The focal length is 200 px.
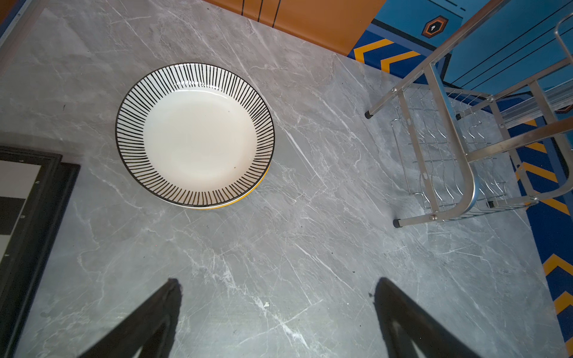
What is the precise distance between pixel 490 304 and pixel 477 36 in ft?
1.801

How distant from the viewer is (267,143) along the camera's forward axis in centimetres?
30.8

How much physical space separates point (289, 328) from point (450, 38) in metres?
0.460

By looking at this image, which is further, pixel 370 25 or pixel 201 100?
pixel 370 25

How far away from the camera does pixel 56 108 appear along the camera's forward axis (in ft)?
0.916

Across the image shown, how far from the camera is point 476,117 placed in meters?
0.595

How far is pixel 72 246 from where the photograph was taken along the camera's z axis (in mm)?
244

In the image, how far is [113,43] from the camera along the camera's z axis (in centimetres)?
32.9

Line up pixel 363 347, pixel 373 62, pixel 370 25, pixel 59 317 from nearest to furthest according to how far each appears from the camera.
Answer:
pixel 59 317
pixel 363 347
pixel 370 25
pixel 373 62

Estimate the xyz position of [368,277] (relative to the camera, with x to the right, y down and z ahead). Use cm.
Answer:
(15.4, 16.6, 35.1)

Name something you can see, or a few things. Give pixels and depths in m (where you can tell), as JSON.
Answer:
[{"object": "chequered board", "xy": [19, 198]}, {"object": "striped plate", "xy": [198, 136], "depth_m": 0.321}, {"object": "table", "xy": [310, 248], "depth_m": 0.334}]

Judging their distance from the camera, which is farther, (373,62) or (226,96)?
(373,62)

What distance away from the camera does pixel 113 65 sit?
0.319 meters

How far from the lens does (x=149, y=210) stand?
280 mm

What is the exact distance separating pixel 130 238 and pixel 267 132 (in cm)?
23.1

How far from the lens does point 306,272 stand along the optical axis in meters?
0.321

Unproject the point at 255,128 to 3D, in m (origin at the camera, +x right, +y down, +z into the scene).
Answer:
(-0.040, -0.072, 0.325)

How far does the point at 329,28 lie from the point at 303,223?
42.2cm
